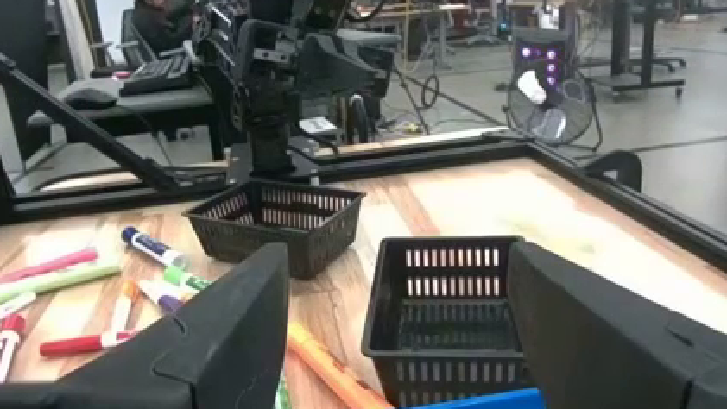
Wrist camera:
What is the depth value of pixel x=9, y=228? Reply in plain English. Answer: It's about 690mm away.
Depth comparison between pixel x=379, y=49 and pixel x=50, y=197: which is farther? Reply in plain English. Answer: Farther: pixel x=50, y=197
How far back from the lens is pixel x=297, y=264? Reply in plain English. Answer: It's roughly 523mm from the lens.
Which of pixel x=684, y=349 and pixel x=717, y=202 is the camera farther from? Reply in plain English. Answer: The farther one is pixel x=717, y=202.
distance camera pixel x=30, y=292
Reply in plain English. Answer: 517mm, roughly.
